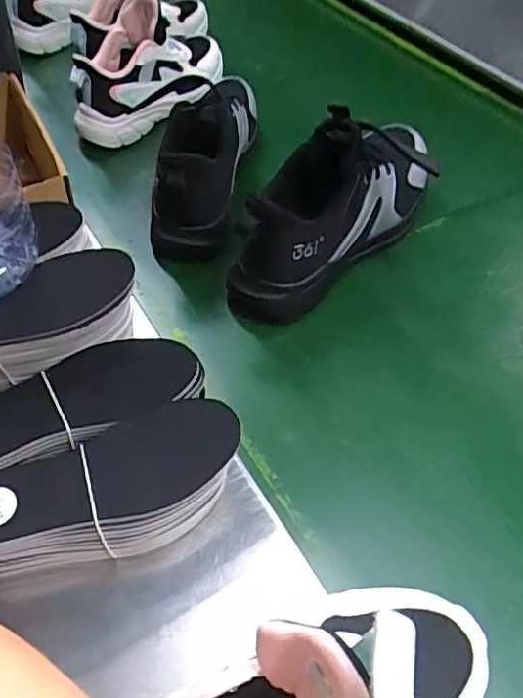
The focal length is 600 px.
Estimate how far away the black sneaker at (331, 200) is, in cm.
56.2
